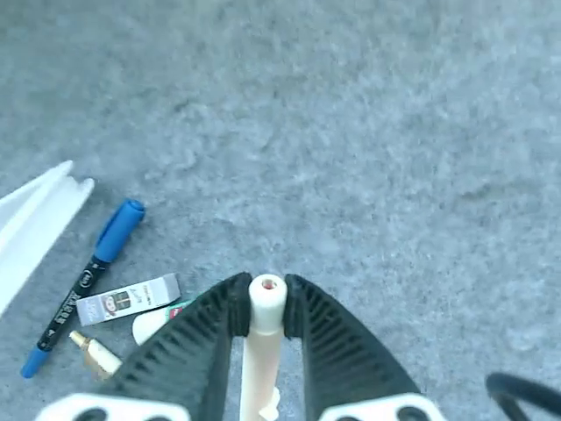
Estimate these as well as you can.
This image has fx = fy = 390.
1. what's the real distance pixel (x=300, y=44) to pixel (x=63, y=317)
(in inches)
approx 8.6 in
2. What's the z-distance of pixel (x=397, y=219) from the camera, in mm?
209 mm from the camera.
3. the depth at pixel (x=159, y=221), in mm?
Pixel (x=159, y=221) sits about 239 mm away.
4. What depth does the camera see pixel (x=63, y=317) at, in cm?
Estimated at 24.8 cm.
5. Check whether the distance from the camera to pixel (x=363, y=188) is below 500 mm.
yep
